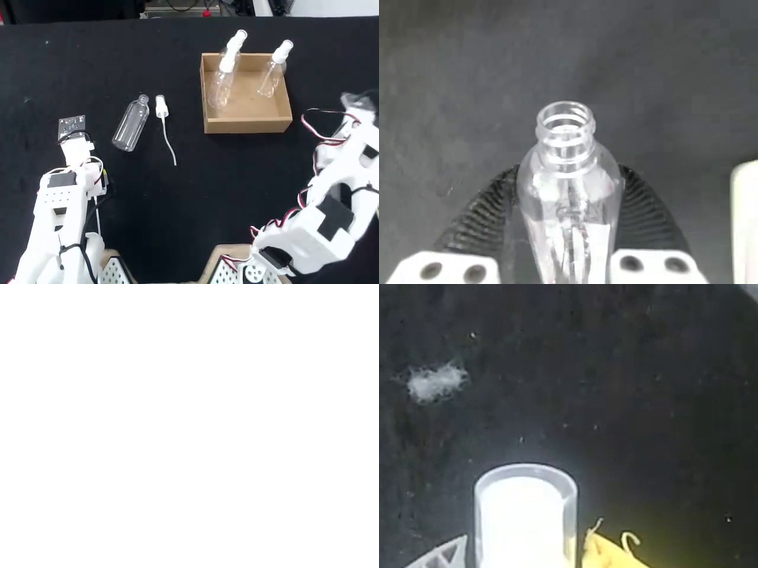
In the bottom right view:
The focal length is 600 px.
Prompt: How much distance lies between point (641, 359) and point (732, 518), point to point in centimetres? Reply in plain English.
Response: Around 4.3cm.

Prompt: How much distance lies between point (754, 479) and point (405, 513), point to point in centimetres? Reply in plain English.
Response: Around 8.2cm.

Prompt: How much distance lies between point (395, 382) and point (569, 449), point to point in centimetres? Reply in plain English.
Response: Around 4.3cm.

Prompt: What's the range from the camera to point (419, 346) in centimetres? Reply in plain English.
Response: I'd estimate 13.7cm.

